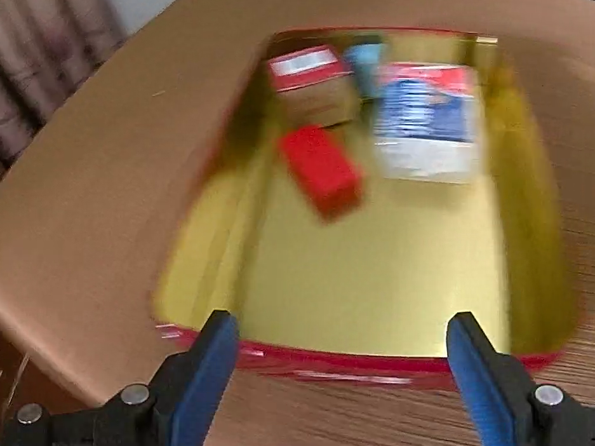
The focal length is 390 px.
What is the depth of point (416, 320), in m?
0.20
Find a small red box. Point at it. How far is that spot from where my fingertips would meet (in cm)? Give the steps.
Where the fingertips would meet: at (341, 310), depth ≈ 13.1 cm
Small red box: at (321, 169), depth ≈ 25.0 cm
Ahead = object depth - fingertip depth = 25.0 - 13.1 = 11.9 cm
Right of the fingertips ≈ -1.3 cm
Down from the fingertips ≈ -6.0 cm
Straight-line distance = sqrt(ahead^2 + right^2 + down^2) = sqrt(11.9^2 + (-1.3)^2 + (-6.0)^2) = 13.4 cm
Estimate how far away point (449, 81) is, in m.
0.27
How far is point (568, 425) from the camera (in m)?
0.06
